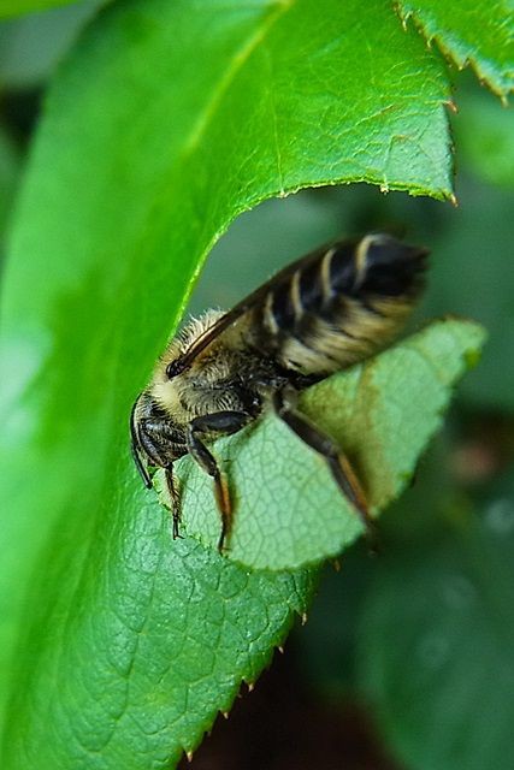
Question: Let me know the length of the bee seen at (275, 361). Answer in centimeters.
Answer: 1.1 cm.

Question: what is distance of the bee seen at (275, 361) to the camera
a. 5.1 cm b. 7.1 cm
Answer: a

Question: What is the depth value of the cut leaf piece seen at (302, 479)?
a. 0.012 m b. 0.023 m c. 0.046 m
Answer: c

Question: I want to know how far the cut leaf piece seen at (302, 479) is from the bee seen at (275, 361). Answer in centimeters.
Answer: 0.6 cm.

